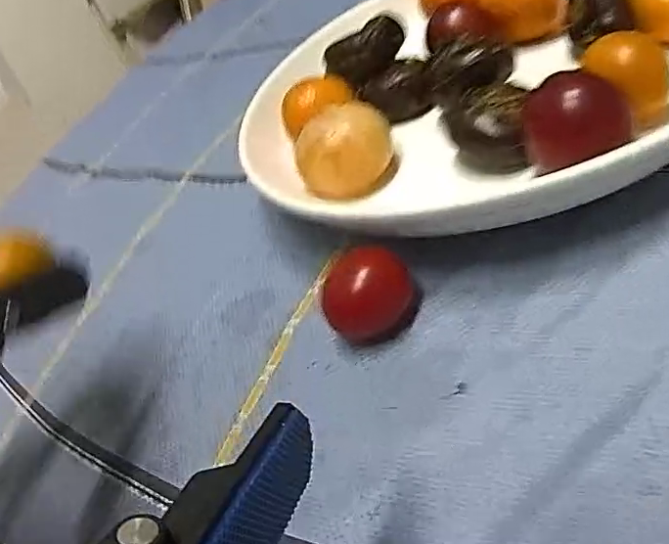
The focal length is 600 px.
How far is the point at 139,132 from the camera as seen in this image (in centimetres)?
48.4

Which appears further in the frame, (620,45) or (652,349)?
(620,45)

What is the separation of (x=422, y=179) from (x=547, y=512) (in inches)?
5.87

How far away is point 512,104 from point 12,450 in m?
0.292

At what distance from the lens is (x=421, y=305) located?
21.0 centimetres

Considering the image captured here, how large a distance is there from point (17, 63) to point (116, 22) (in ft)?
0.965

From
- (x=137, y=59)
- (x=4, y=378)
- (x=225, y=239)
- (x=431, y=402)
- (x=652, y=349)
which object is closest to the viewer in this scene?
(x=652, y=349)

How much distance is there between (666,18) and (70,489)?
33.7 cm

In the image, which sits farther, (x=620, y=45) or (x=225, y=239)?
(x=225, y=239)

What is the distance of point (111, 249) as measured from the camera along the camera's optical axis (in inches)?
14.11

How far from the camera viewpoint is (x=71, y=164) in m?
0.513

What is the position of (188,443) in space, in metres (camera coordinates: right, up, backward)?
(-0.058, -0.063, -0.218)

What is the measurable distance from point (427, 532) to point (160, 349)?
15.6 cm

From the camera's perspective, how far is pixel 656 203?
7.54 inches

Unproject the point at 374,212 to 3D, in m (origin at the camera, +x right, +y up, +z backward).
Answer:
(0.013, 0.019, -0.194)

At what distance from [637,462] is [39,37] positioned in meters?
1.505

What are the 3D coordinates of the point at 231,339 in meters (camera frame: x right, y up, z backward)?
(-0.043, -0.027, -0.245)

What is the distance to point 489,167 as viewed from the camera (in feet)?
0.763

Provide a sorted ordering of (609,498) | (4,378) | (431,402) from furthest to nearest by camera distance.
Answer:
(4,378), (431,402), (609,498)

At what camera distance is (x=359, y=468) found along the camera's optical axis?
17.7 centimetres

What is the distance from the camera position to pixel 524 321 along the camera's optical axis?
18.4cm

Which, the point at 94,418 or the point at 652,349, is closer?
the point at 652,349

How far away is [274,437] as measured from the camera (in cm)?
11.1
